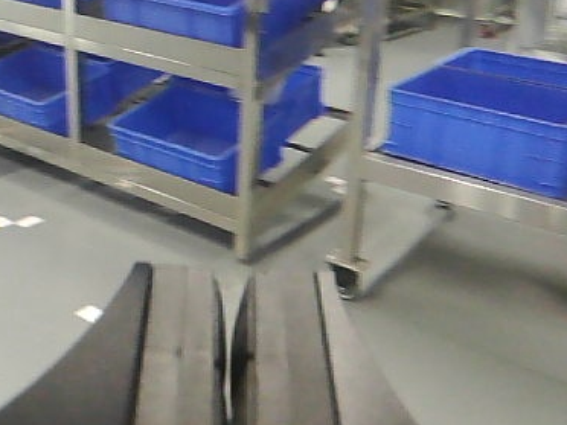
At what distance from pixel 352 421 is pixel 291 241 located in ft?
6.652

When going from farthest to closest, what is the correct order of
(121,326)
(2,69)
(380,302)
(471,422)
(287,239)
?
(2,69), (287,239), (380,302), (471,422), (121,326)

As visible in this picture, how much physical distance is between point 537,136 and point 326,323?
1.576m

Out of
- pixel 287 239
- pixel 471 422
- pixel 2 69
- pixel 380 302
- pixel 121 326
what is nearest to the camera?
pixel 121 326

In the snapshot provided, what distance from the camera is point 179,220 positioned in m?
2.174

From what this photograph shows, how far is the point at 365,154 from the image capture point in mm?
1707

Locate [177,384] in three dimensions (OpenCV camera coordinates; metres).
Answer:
(-0.012, 0.019, 0.085)

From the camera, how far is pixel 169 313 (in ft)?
0.316

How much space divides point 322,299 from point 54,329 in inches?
64.55

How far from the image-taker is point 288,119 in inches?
85.77

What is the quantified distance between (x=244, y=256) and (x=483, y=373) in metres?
0.641

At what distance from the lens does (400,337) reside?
5.704 feet

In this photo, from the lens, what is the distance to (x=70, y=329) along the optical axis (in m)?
1.650

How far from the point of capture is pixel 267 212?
1.983 metres

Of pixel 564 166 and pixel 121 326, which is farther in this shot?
pixel 564 166

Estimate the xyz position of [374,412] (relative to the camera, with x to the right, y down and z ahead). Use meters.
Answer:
(0.009, 0.021, 0.084)

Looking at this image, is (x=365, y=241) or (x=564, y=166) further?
(x=365, y=241)

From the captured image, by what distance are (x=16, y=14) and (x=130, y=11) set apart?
1.515 ft

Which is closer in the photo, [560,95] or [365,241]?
[560,95]

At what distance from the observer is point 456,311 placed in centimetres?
185.4

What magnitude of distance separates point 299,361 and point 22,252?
1.966m

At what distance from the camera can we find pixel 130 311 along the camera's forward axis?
9.6 cm

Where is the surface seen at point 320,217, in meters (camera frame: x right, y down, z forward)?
(0.110, 0.012, 2.268)
